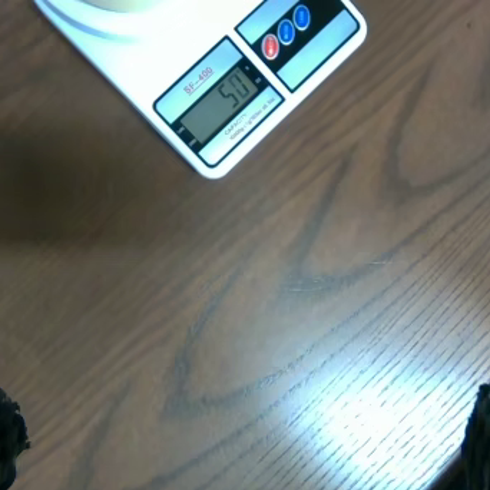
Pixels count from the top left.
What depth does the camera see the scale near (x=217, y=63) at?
Around 0.296m
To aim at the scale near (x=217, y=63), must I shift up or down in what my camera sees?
Up
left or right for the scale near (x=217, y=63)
Left
